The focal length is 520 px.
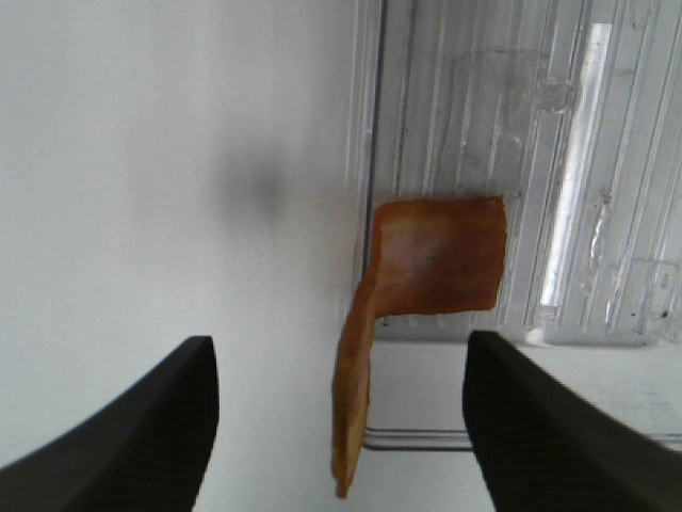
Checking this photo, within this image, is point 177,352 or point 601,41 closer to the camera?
point 177,352

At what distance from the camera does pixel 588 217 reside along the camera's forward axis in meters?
0.192

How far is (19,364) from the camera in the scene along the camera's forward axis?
198mm

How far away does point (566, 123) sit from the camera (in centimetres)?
18.2

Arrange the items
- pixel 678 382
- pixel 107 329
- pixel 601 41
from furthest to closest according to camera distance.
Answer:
pixel 678 382 > pixel 107 329 > pixel 601 41

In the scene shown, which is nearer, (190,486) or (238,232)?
(190,486)

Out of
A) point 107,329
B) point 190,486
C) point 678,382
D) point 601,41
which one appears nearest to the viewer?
point 190,486

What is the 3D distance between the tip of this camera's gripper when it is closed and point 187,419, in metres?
0.036

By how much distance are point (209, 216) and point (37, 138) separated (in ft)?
0.196

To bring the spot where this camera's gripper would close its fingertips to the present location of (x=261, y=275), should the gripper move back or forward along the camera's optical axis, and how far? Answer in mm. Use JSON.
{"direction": "forward", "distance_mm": 72}

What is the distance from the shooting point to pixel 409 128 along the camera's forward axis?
180 millimetres

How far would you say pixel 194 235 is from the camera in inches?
7.36

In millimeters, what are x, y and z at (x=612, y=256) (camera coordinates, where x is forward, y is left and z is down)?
(197, -101, 9)

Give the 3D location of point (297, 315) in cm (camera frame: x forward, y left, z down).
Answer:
(19.8, 1.6, 3.1)

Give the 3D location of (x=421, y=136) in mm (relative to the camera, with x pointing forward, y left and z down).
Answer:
(181, -28, -33)

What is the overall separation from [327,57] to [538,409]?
0.416 ft

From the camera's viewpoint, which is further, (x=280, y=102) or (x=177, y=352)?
(x=280, y=102)

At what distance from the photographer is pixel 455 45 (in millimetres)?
173

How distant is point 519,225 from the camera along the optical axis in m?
0.192

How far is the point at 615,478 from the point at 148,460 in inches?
2.55

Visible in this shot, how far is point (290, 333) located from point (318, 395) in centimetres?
2.9

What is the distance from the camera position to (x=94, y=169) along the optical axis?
0.178 meters

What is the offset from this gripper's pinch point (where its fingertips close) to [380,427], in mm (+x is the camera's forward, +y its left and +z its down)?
(94, -17, 47)

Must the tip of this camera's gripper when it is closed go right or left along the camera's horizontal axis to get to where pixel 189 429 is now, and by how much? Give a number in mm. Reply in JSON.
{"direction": "left", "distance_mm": 28}

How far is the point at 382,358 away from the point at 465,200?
0.229ft

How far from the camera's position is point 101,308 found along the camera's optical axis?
193 millimetres

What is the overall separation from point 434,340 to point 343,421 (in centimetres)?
9.9
